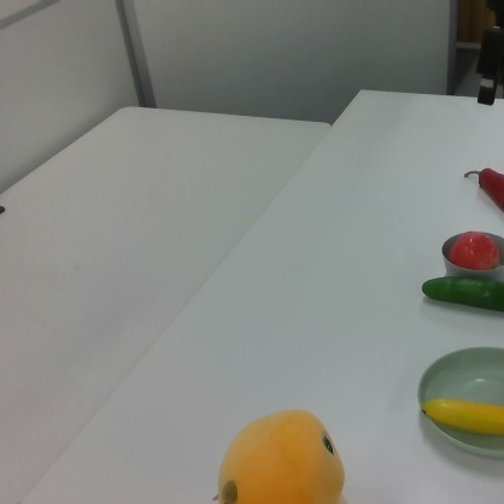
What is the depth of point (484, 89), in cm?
97.6
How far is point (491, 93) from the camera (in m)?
0.98
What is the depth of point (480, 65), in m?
0.94
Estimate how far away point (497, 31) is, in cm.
92.1
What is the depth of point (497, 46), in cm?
92.6
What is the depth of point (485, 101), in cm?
99.1
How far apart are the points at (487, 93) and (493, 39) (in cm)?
7.5
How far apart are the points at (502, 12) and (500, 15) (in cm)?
0.3
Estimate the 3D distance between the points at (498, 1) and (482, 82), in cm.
10.0
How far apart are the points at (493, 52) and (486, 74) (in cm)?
2.8
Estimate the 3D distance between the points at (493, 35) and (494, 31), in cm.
0.4
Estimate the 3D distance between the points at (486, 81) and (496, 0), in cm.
9.9
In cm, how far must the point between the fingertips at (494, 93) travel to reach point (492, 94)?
5.1
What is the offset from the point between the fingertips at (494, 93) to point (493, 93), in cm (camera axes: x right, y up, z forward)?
-1.3, -1.3, -4.9
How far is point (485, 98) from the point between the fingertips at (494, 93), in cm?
5.6
